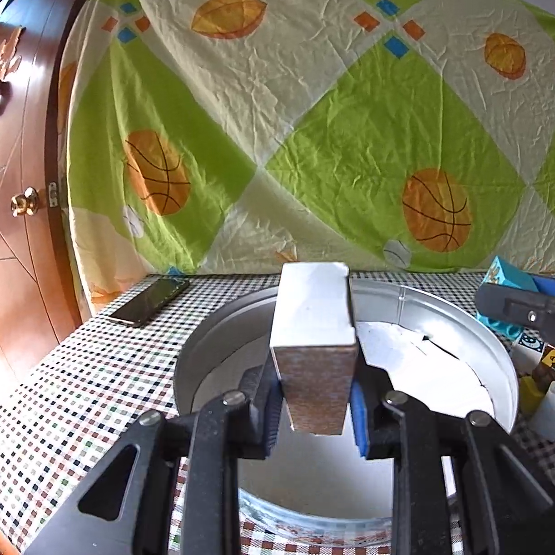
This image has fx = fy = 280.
**Quick check: width of the block @ (314,346)?**
2.5 centimetres

**How much distance lies between the phone @ (150,301) and the block @ (314,346), point to point?**
41.2 centimetres

**Please tell me the depth of the phone as seen from the camera.**
39.1 centimetres

**Can you tell how far the block @ (314,346) is from the camera?**
7.8 centimetres

